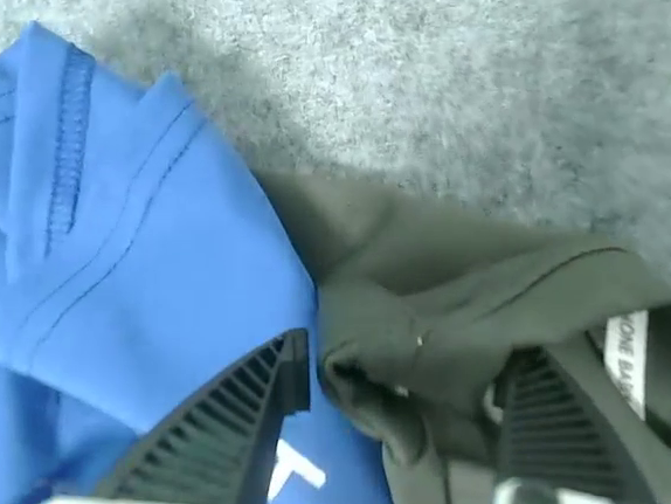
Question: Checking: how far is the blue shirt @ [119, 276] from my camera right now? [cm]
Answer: 14.6 cm

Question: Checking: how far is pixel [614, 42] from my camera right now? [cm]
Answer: 15.5 cm

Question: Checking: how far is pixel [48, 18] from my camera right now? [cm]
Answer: 20.7 cm

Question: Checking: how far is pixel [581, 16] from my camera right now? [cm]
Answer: 15.7 cm

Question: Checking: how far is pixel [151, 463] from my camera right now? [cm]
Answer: 8.5 cm

